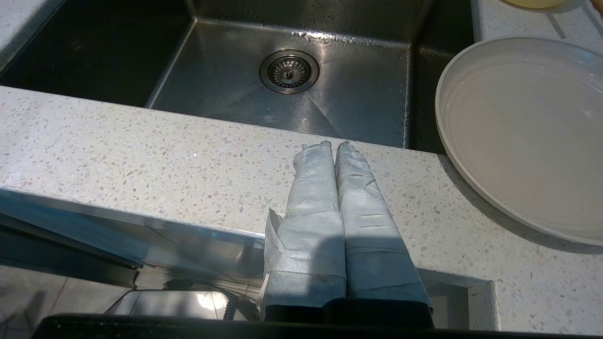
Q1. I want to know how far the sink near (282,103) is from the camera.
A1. 21.5 inches

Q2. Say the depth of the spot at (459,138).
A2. 9.7 inches

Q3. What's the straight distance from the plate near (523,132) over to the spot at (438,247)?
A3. 5.1 inches

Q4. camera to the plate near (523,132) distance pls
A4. 10.0 inches

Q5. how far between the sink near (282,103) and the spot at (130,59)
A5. 10.4 inches

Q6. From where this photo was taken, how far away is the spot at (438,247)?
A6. 8.7 inches

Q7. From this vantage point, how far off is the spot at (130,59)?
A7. 19.9 inches

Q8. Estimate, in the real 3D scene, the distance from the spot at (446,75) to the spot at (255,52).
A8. 17.4 inches

